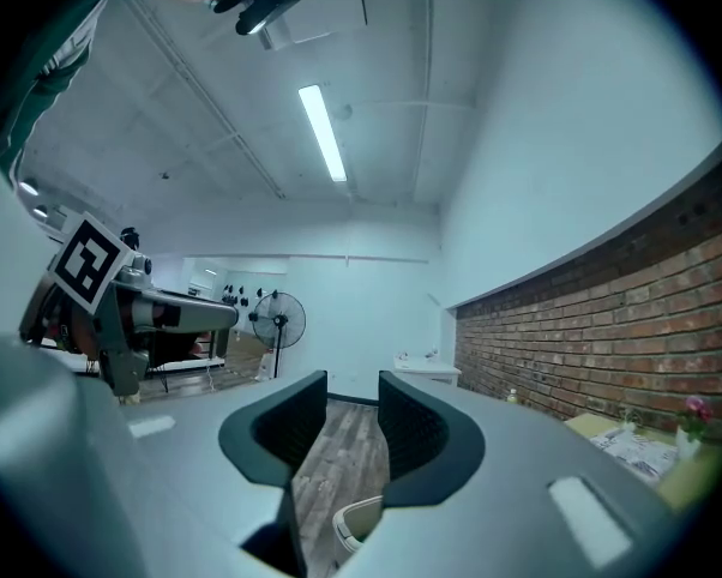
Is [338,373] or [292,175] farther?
[292,175]

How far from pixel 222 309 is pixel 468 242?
1.922 m

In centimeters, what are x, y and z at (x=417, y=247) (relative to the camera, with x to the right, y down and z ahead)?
(84.6, -61.1, 258.6)

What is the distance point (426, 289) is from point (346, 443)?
2.044m

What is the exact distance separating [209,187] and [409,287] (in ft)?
15.284

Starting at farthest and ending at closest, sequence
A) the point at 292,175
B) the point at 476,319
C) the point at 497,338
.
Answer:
the point at 292,175 → the point at 476,319 → the point at 497,338

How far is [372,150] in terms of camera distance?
1952 mm

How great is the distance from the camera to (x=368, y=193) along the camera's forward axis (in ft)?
9.003

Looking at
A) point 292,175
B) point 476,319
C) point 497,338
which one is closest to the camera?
point 497,338

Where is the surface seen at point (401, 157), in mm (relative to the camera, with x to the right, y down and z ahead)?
(531, -1695, 2008)

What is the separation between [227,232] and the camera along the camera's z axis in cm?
323.9

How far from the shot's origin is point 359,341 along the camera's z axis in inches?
96.19

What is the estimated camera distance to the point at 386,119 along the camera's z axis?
4.950ft

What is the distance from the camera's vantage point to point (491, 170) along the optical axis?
1.067 meters

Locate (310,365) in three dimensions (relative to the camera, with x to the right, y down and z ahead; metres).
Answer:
(-0.734, 1.110, 2.463)

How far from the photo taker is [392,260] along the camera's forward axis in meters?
2.609

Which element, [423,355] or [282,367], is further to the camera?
[282,367]

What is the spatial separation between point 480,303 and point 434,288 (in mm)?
866

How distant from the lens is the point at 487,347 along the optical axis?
1.365m

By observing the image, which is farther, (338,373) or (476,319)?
(338,373)

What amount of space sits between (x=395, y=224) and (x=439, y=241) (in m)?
0.725

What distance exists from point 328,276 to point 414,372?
181.6 cm

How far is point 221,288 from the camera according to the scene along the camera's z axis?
5160 mm
